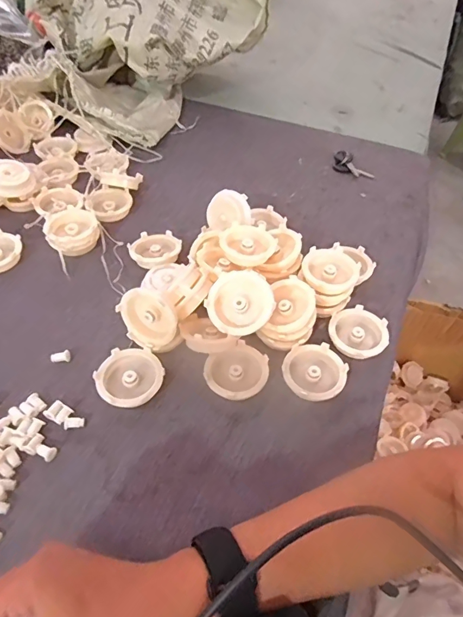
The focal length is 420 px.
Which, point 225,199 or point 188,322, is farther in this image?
point 225,199

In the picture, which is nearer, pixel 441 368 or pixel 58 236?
pixel 58 236

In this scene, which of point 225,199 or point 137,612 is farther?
point 225,199

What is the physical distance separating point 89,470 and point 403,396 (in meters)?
0.807

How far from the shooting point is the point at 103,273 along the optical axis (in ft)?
1.575

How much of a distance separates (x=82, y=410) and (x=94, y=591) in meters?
0.174

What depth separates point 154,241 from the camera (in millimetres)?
498

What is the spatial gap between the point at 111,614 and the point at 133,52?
0.659m

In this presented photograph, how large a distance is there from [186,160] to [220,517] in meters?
0.501

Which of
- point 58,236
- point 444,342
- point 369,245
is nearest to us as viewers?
point 58,236

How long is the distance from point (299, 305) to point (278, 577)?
0.232 m

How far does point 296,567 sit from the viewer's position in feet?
0.835

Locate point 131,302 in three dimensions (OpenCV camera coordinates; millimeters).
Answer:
(-92, -5, 392)

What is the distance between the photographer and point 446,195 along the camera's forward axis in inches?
66.76

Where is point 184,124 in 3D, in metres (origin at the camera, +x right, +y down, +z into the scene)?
(-0.077, -0.302, 0.702)

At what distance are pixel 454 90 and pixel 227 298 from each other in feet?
7.324

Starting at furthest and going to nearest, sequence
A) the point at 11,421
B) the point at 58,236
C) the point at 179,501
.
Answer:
the point at 58,236 → the point at 11,421 → the point at 179,501

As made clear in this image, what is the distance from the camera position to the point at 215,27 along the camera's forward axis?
646 millimetres

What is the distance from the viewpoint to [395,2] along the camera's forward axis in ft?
3.983

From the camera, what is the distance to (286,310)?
1.335 ft

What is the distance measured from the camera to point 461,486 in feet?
0.909

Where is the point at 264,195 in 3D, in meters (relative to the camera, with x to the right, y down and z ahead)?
(0.047, -0.161, 0.601)

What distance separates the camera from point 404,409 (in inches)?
36.45
